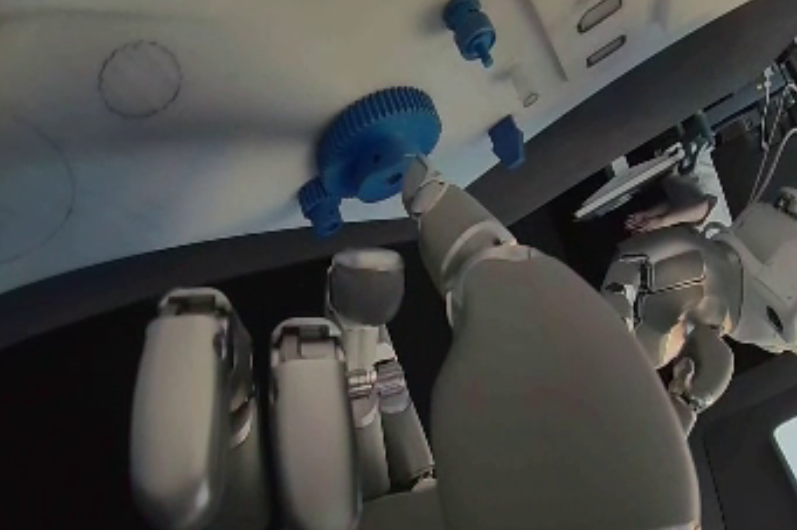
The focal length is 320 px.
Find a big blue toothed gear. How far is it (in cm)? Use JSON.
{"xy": [368, 148], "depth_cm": 12.6}
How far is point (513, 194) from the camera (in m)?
0.421
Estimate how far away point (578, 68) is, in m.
0.150
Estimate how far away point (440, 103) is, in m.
0.144
